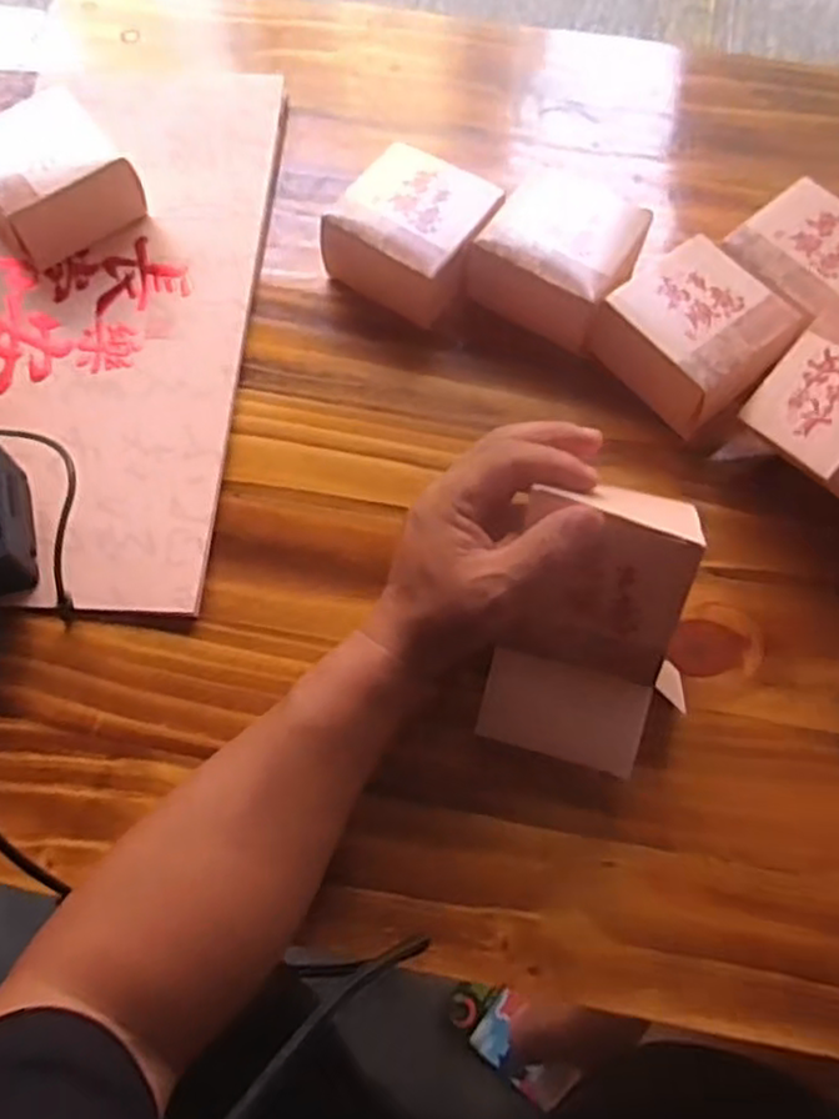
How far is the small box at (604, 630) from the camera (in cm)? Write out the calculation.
Edge pixels: (625, 488), (562, 760)
Physical span ≈ 14.4 cm
Span in the image = sqrt((625 - 562)^2 + (760 - 488)^2) = 279 px
Focal length ≈ 830 px
Depth = focal length * physical span / span in the image = 830 * 14.4 / 279 = 42.8 cm
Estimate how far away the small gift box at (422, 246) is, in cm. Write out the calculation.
Edge pixels: (439, 158), (367, 299)
Physical span ≈ 10.4 cm
Span in the image = sqrt((439 - 367)^2 + (299 - 158)^2) = 158 px
Depth = focal length * physical span / span in the image = 830 * 10.4 / 158 = 54.6 cm
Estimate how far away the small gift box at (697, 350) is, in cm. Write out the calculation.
Edge pixels: (748, 272), (634, 393)
Physical span ≈ 10.2 cm
Span in the image = sqrt((748 - 634)^2 + (393 - 272)^2) = 166 px
Depth = focal length * physical span / span in the image = 830 * 10.2 / 166 = 51.0 cm
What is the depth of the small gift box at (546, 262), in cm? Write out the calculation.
Edge pixels: (597, 183), (518, 326)
Physical span ≈ 10.7 cm
Span in the image = sqrt((597 - 518)^2 + (326 - 183)^2) = 163 px
Depth = focal length * physical span / span in the image = 830 * 10.7 / 163 = 54.5 cm
